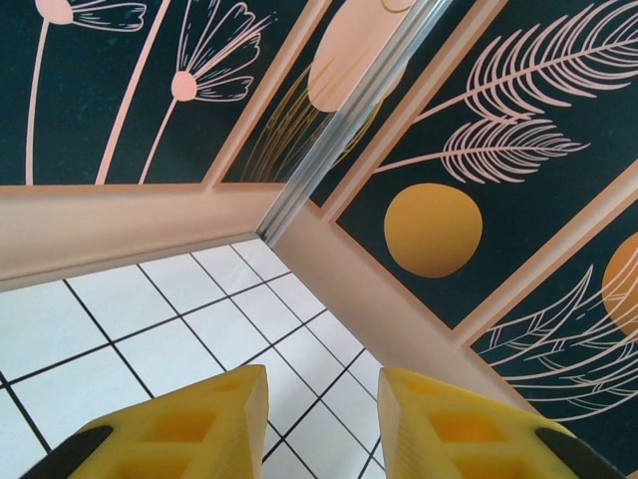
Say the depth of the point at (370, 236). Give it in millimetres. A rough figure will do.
788
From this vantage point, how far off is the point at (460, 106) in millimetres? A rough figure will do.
682
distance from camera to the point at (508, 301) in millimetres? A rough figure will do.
693
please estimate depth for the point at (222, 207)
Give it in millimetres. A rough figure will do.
680
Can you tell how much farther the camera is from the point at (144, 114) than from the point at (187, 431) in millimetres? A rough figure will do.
340
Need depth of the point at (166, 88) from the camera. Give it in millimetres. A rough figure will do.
410
